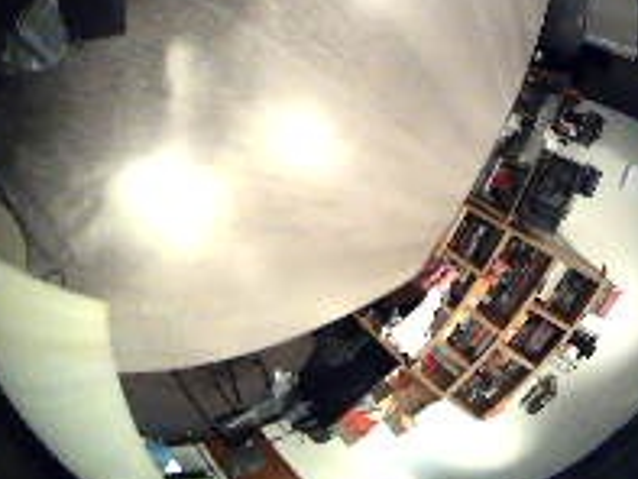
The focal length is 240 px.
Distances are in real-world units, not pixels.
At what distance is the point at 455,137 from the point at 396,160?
0.374 ft

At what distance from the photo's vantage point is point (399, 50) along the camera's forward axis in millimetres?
133

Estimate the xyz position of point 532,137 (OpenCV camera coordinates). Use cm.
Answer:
(174.1, -69.0, 137.7)

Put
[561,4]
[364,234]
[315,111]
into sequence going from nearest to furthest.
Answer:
[315,111]
[364,234]
[561,4]

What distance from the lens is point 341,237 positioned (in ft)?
0.793

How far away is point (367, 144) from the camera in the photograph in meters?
0.180

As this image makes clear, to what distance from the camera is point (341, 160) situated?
0.177m

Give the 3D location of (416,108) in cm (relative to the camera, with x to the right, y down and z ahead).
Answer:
(8.6, -11.4, 18.3)

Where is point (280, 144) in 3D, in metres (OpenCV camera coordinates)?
(-0.025, -0.056, 0.141)

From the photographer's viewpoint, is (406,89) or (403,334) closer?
(406,89)

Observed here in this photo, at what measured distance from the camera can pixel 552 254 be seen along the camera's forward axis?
3.884 ft

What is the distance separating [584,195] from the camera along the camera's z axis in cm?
98.2

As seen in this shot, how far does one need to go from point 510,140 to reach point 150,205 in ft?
7.368

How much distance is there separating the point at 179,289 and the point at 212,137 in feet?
0.378

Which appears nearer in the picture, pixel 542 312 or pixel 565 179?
pixel 565 179

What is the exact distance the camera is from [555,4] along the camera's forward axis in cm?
42.0

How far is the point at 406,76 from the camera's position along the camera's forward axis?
152 mm

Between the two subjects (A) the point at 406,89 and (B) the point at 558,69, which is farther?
(B) the point at 558,69

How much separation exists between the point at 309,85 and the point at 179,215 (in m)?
0.108

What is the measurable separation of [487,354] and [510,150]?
1659 mm

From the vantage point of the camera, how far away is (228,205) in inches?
5.98

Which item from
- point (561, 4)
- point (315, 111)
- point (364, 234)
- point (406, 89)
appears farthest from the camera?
point (561, 4)

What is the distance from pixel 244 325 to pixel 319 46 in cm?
24.6
